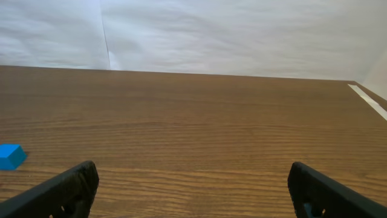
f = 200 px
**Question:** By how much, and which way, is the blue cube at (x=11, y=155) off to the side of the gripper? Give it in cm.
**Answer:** Left: 26.8cm

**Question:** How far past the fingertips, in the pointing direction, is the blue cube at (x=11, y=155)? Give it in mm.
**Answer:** Approx. 144mm

